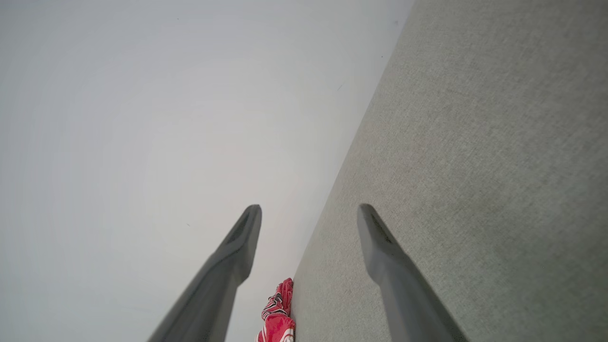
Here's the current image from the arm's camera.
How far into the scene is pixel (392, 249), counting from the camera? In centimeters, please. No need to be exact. 9 centimeters
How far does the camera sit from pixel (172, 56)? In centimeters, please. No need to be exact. 49 centimeters
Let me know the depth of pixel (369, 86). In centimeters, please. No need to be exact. 53 centimeters
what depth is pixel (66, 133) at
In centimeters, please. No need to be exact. 56 centimeters
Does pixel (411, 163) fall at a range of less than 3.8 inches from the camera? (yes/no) No
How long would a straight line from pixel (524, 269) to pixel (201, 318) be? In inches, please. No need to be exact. 7 inches
